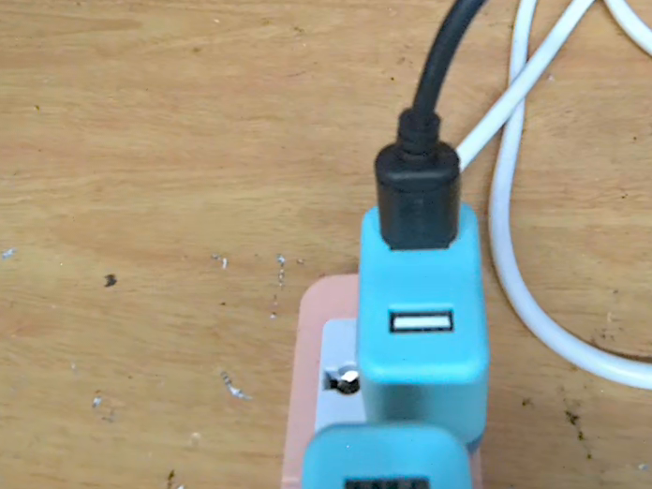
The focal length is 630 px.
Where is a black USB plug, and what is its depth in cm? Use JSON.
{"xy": [420, 196], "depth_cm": 11.2}
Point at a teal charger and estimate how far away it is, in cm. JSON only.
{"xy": [383, 473], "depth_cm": 8.2}
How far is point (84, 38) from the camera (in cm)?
32.0
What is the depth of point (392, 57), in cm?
28.3
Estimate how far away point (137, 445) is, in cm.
19.3
